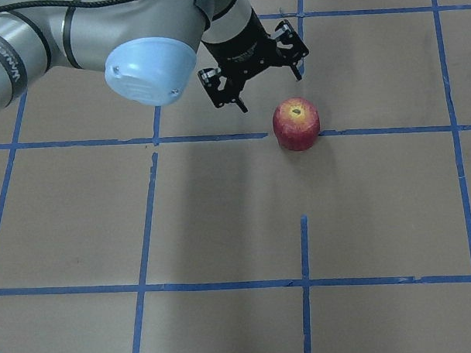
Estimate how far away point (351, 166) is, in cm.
85.8
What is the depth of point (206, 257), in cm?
80.6
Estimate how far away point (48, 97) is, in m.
0.944
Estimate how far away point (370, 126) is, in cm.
88.0
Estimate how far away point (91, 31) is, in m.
0.505
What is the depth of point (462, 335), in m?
0.745
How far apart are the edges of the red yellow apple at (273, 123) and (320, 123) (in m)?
0.073
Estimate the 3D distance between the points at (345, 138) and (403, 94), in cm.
12.7
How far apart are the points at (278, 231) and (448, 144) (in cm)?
30.3
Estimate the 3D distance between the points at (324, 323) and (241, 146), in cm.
30.3
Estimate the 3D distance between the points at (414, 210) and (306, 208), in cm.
16.4
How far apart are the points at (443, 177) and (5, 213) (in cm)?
69.3
